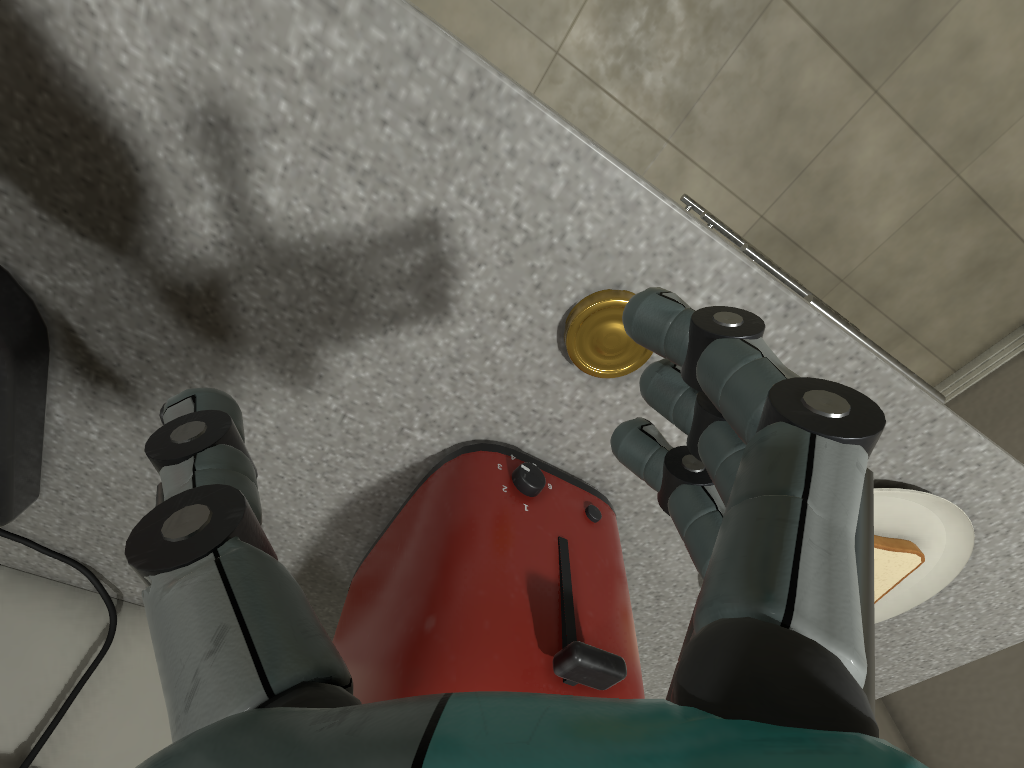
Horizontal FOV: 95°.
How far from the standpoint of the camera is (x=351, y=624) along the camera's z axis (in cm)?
35.5

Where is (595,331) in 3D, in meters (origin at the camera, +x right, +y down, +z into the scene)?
(0.052, -0.033, 0.291)

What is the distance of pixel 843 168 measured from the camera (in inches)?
42.25

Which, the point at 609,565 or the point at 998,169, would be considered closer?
the point at 609,565

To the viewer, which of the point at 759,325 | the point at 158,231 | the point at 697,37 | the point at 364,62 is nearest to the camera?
the point at 759,325

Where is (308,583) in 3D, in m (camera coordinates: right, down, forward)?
(-0.207, 0.203, 0.475)

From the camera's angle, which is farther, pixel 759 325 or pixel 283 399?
pixel 283 399

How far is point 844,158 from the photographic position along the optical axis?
106.2cm

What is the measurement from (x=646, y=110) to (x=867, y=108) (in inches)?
18.66

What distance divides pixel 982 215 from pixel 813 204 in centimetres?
41.2

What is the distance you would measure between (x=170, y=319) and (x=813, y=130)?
1261 mm

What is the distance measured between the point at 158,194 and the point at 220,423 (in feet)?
0.788

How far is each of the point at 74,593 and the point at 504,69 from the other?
1.100 m

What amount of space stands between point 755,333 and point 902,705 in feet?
5.285

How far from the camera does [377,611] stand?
1.017 ft

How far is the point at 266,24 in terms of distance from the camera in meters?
0.218

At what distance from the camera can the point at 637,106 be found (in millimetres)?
1013

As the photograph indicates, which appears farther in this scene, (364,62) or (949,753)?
(949,753)

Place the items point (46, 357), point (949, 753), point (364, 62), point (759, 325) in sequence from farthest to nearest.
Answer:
point (949, 753), point (46, 357), point (364, 62), point (759, 325)

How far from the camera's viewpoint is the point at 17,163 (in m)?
0.254

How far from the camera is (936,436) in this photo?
1.144 ft

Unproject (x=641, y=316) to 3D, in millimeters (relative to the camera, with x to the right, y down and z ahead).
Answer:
(28, -15, 102)

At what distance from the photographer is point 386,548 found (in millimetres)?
368
